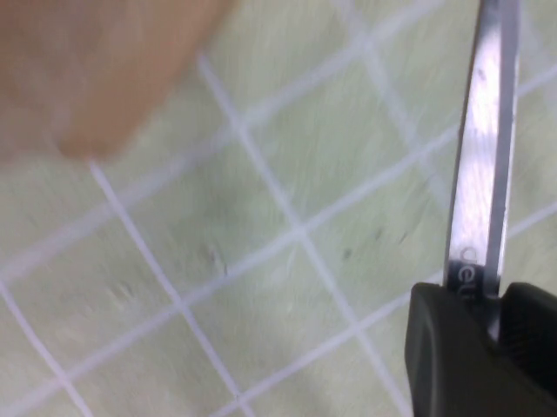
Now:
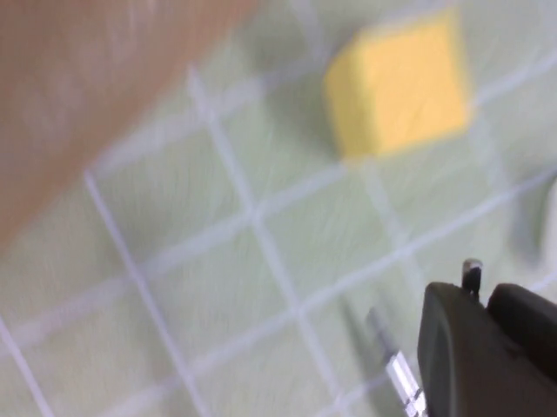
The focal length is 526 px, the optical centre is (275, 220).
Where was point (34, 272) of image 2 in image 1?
[254, 61]
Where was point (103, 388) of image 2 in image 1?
[332, 182]
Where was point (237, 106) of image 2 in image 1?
out of view
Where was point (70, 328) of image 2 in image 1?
[294, 120]
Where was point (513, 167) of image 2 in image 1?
out of view
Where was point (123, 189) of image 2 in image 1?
out of view
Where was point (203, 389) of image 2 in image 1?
[436, 180]
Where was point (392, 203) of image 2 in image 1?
out of view
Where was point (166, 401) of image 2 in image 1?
[398, 194]
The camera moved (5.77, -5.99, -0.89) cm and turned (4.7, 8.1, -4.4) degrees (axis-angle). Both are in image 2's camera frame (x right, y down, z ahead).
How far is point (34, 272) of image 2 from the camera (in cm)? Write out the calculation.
In image 1: (254, 61)
Lens distortion: small
Without the rotation = (254, 61) rotated by (-4.7, -8.1, 4.4) degrees = (191, 101)
Shift in y = 101 - 272 = -171 px
Pixels from centre = 101 - 220 = -119 px
Depth = (focal length * move down - pixels from centre * move ahead) / shift = (526 * (-5.99) - (-119) * (-0.89)) / (-171) = (-3150.74 - 105.91) / (-171) = -3256.65 / (-171) = 19.0 cm
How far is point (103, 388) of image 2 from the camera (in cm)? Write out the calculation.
In image 1: (332, 182)
Lens distortion: small
Without the rotation = (332, 182) rotated by (-4.7, -8.1, 4.4) degrees = (258, 227)
Shift in y = 227 - 388 = -161 px
Pixels from centre = 227 - 220 = 7 px
Depth = (focal length * move down - pixels from centre * move ahead) / shift = (526 * (-5.99) - 7 * (-0.89)) / (-161) = (-3150.74 - (-6.23)) / (-161) = -3144.51 / (-161) = 19.5 cm
